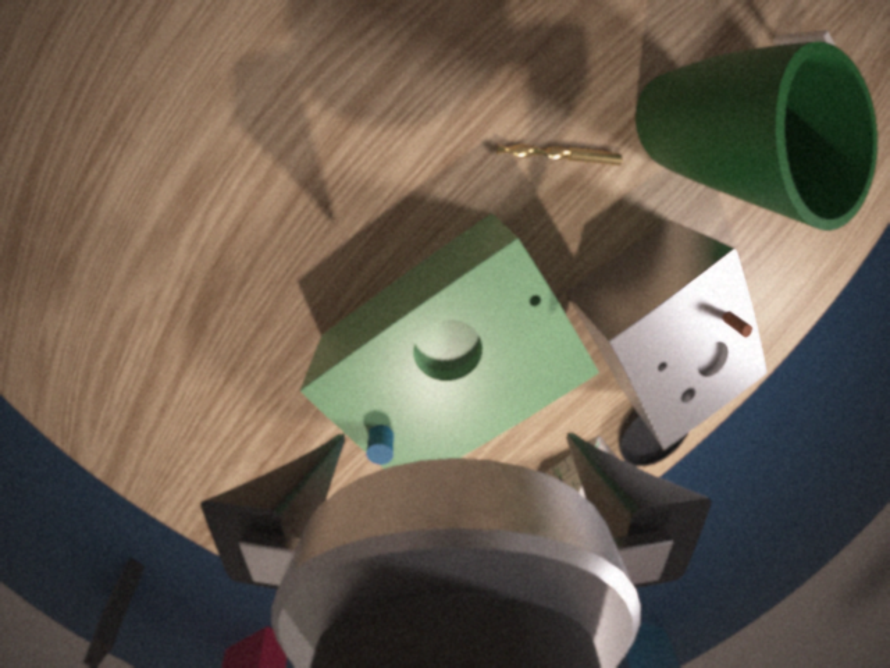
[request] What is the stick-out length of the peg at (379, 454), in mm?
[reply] 17 mm.
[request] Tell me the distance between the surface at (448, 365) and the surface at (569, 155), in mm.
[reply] 140 mm.
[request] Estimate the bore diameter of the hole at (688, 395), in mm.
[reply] 11 mm.
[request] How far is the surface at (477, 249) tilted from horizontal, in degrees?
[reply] 90°.
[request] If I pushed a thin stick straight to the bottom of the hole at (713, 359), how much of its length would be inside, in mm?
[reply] 6 mm.
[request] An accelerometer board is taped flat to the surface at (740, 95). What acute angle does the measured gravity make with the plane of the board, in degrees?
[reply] 1°.
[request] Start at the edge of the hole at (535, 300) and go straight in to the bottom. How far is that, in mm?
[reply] 6 mm.
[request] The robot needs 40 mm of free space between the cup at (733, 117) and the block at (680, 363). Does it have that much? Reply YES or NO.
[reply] NO.
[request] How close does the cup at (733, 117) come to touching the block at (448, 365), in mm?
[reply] 100 mm.
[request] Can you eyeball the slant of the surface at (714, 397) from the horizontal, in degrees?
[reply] 0°.
